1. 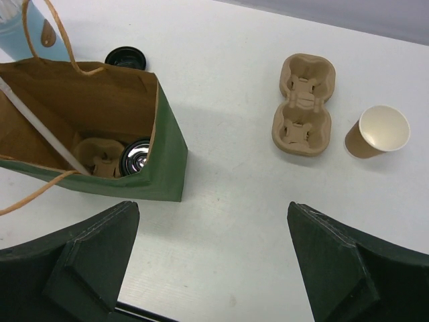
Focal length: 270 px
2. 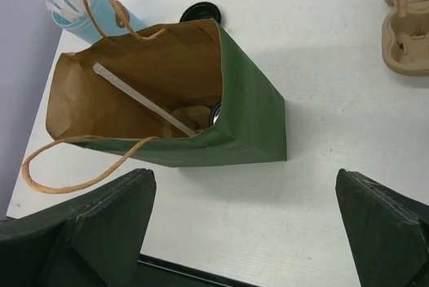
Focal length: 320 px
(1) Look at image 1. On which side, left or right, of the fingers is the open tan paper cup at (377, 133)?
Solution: right
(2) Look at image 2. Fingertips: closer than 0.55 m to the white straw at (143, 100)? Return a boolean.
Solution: true
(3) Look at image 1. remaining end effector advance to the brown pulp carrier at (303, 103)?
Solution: around 0.325 m
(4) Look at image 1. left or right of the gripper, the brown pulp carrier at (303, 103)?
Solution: right
